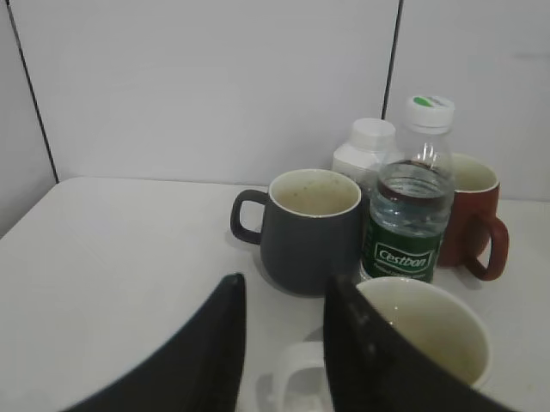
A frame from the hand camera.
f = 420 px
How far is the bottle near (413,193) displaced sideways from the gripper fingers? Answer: About 0.095 meters to the right, I think.
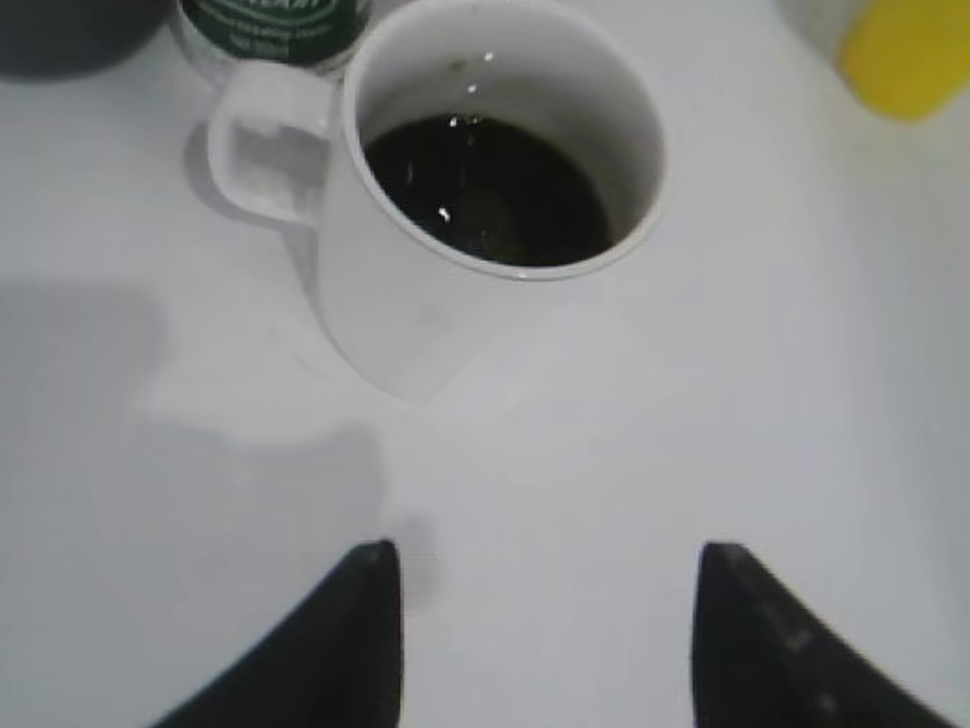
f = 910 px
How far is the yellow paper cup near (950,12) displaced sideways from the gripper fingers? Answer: About 0.139 meters to the right, I think.
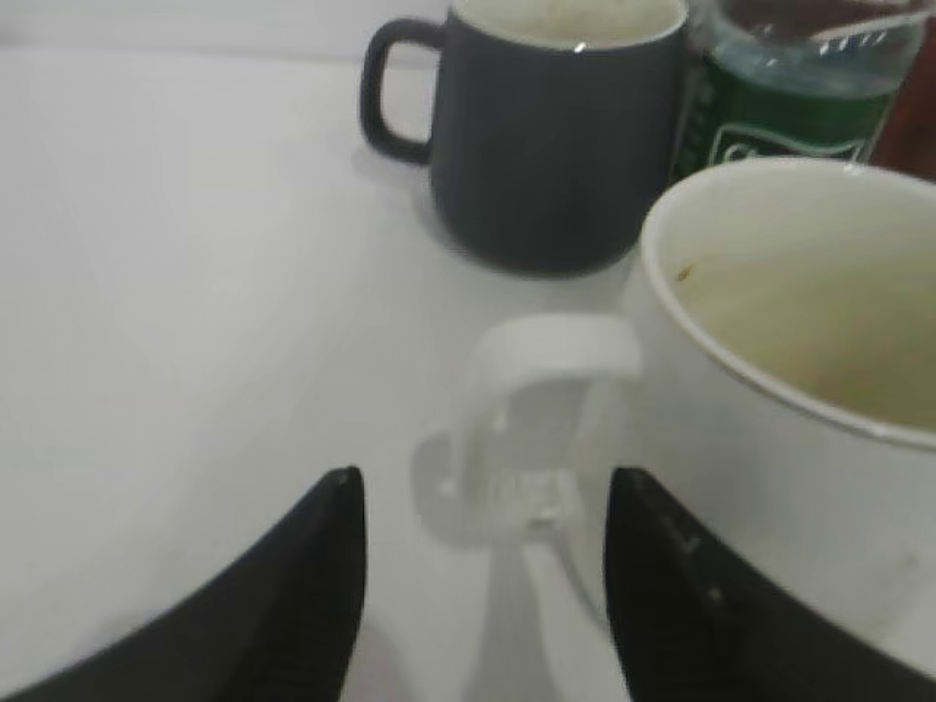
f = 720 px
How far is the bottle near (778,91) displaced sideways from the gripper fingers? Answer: About 0.085 meters to the right, I think.
